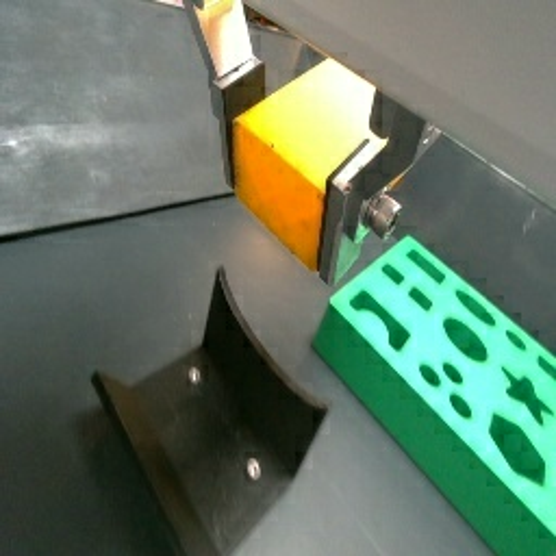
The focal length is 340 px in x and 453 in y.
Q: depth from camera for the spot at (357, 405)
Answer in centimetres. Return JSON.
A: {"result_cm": 33.8}
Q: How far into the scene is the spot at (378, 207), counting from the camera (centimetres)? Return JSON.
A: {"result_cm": 10.8}
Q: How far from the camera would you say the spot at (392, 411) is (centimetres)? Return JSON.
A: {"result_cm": 32.1}
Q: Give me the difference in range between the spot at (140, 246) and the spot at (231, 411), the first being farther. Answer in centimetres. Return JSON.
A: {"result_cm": 9.9}
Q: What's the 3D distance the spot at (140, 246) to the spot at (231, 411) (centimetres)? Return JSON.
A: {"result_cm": 18.6}
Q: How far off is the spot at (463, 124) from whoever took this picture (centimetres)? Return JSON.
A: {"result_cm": 6.0}
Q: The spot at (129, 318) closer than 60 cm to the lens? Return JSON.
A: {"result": true}
